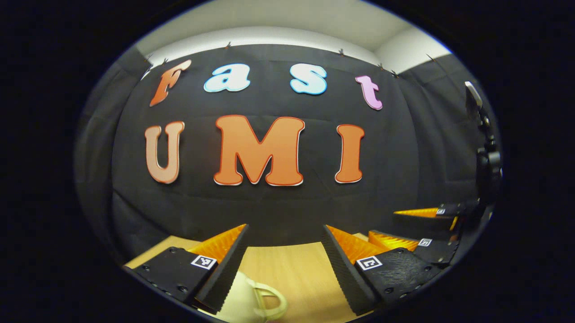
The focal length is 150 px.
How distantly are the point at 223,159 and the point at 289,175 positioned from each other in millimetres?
295

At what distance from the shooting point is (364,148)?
2.176 ft

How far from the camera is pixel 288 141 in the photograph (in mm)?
609

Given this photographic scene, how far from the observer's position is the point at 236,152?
580 mm

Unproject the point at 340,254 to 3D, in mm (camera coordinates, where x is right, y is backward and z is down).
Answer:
(37, -77, 70)

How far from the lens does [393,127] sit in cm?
64.2

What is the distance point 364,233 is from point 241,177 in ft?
2.663

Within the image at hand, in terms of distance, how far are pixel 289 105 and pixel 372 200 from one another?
0.712 meters

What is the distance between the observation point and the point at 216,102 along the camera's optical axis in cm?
55.5

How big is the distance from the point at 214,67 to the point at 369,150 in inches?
39.19

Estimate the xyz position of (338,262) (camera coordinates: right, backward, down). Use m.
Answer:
(0.036, -0.074, 0.077)

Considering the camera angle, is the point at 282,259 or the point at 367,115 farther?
the point at 367,115

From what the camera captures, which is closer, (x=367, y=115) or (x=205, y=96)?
(x=205, y=96)

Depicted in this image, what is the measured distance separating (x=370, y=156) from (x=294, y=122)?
441 mm

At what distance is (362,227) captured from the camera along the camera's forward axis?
27.78 inches

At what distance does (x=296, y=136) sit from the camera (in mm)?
613

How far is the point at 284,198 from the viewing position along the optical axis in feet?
2.084

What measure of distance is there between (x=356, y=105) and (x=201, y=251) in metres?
0.846

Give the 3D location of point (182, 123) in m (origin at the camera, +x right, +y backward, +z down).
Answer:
(-0.502, -0.530, -0.228)

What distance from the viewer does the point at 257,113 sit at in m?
0.584

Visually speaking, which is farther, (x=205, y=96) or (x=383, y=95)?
(x=383, y=95)
